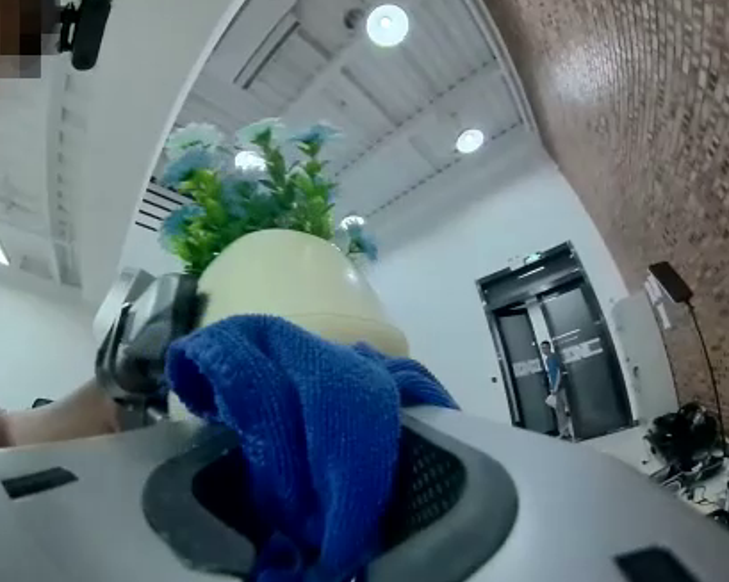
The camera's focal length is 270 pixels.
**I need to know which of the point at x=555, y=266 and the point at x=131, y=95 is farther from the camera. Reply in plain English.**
The point at x=555, y=266.

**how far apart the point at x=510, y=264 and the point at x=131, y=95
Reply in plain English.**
Looks like 6.00m.

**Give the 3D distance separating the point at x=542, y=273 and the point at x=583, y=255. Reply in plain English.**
Just about 0.83m.

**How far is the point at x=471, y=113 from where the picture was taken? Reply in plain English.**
Roughly 4.91m.

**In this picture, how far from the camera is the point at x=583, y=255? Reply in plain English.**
I'd estimate 4.27m.

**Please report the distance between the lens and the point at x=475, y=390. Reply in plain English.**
That's 5.10m.

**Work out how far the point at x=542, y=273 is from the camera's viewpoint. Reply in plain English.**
4.76m or so.

